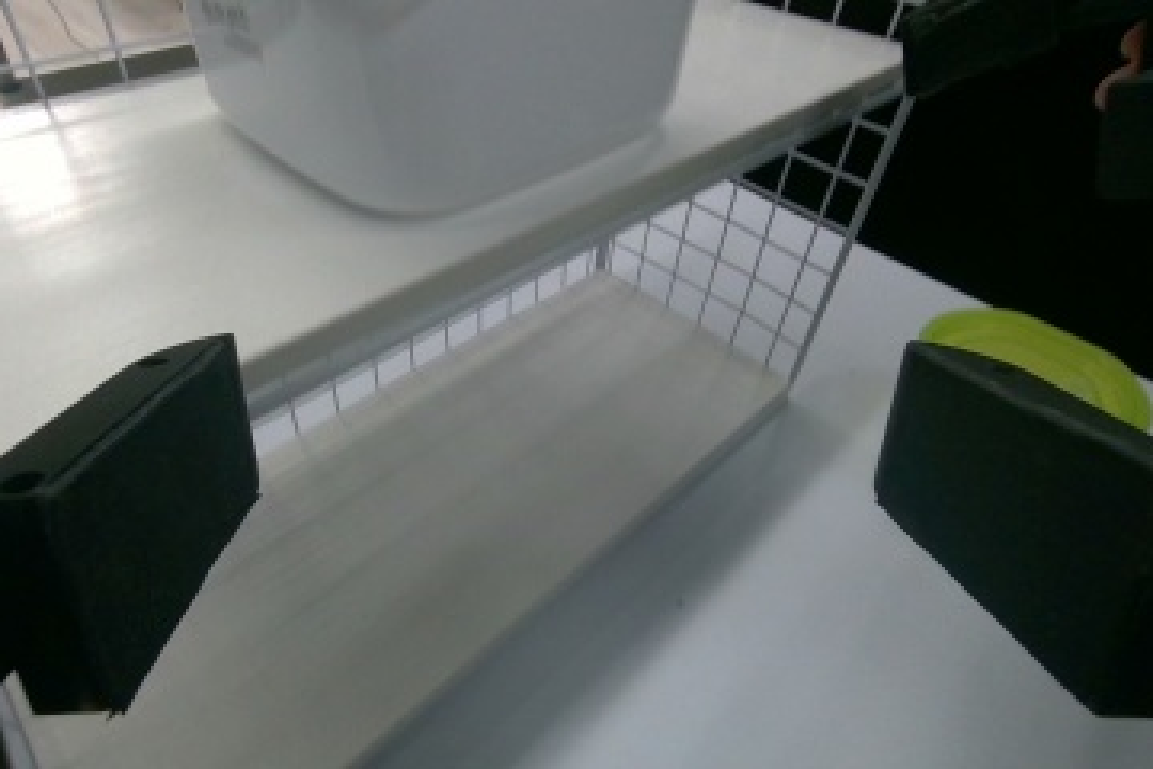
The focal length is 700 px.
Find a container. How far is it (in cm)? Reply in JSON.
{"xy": [427, 104], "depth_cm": 14.7}
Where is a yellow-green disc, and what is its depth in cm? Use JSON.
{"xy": [1007, 334], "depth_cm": 38.5}
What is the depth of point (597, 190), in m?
0.18
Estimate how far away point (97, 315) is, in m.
0.14
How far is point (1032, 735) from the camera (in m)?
0.29
